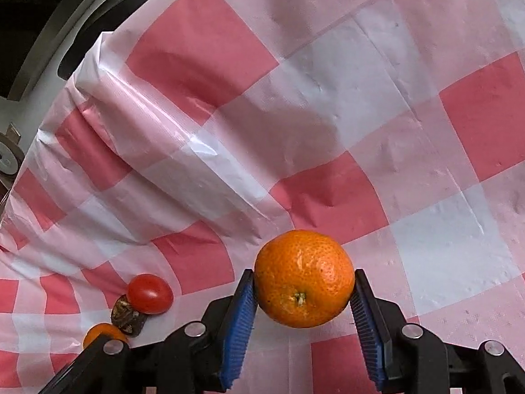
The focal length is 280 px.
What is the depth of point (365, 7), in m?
0.090
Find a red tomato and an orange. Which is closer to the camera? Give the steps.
Red tomato: at (149, 295), depth ~ 19.1 cm
Orange: at (303, 271), depth ~ 10.2 cm
Depths: 10.2 < 19.1
Answer: orange
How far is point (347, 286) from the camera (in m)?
0.105
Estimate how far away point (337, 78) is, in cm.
11.2
